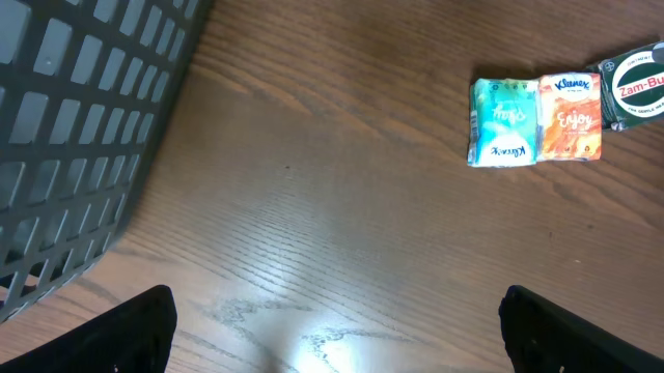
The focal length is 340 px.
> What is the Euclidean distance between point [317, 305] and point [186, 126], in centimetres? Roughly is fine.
22 cm
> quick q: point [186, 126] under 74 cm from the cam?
yes
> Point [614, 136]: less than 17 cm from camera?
no
